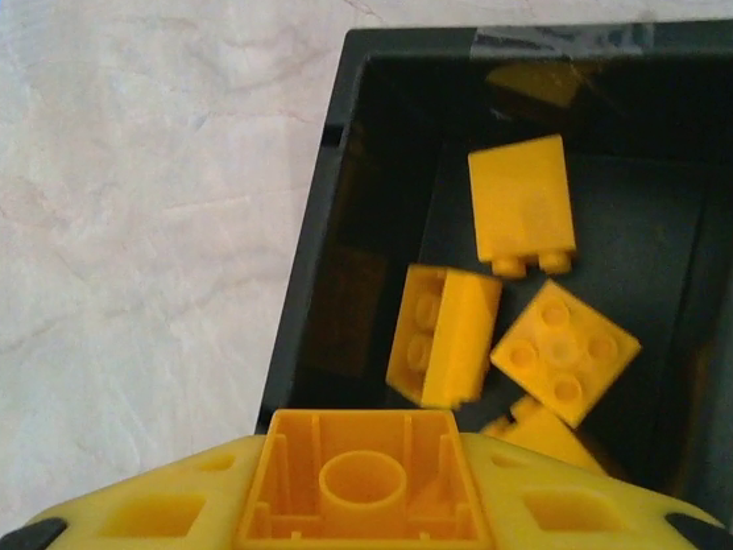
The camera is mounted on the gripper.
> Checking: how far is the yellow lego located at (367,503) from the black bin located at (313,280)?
Approximately 8.6 cm.
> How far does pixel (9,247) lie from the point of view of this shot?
About 36.1 cm from the camera.
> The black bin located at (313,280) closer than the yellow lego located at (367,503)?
no
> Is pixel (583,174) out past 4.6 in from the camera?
yes
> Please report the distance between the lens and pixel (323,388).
I'd estimate 17.4 cm.
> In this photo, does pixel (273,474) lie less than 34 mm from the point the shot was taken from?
no
